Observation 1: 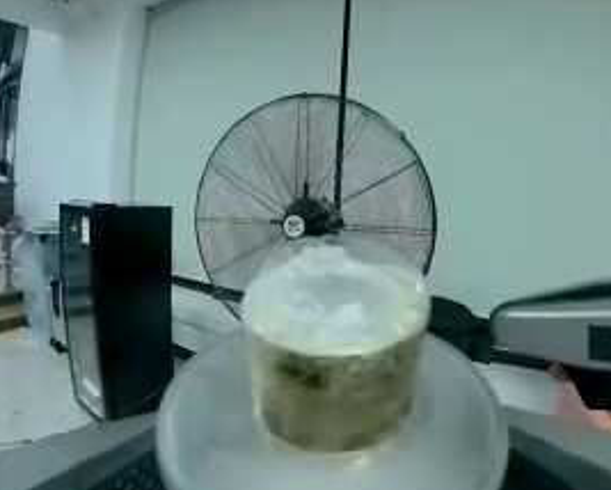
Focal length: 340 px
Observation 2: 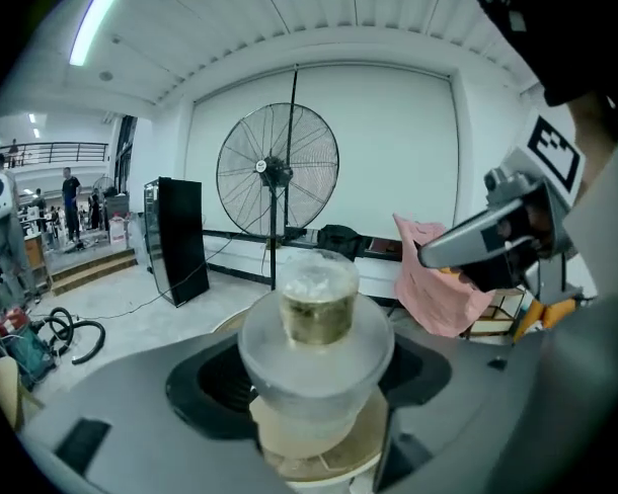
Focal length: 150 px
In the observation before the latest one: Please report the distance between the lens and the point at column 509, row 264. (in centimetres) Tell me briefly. 143 centimeters.
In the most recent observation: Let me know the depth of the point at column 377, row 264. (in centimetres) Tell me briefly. 145 centimeters, roughly.
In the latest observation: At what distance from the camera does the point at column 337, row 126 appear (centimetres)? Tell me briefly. The depth is 128 centimeters.
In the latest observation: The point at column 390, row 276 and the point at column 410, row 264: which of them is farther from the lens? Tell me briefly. Looks like the point at column 390, row 276.
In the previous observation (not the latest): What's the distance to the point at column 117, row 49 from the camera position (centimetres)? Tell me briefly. Estimated at 227 centimeters.
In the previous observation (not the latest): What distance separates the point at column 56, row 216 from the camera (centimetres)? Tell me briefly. Depth: 296 centimeters.
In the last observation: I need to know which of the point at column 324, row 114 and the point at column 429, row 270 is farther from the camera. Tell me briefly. the point at column 324, row 114
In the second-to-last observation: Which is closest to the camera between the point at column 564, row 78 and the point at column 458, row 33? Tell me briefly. The point at column 564, row 78 is nearer.
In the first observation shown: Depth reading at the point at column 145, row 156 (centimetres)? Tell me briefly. Roughly 249 centimeters.
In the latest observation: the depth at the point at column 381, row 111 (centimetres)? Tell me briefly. Depth: 113 centimeters.
